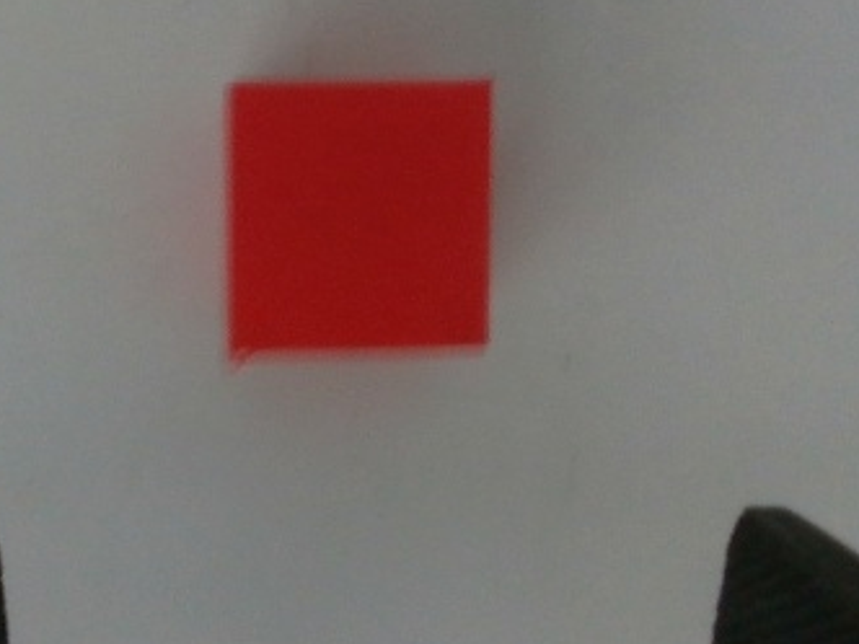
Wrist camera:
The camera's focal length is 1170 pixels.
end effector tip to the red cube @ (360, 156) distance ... 111 millimeters
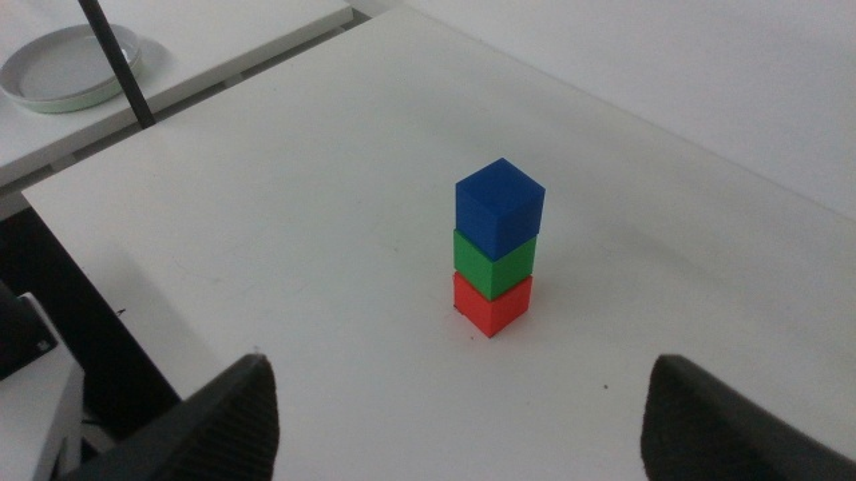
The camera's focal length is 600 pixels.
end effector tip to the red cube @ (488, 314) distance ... 412 millimeters
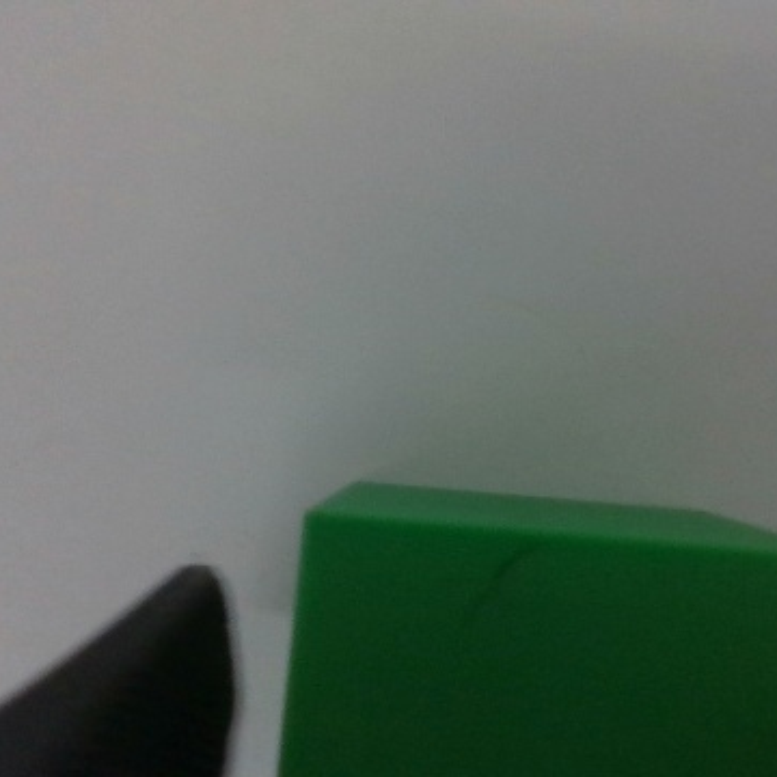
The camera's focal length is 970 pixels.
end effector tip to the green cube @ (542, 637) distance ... 30 millimeters
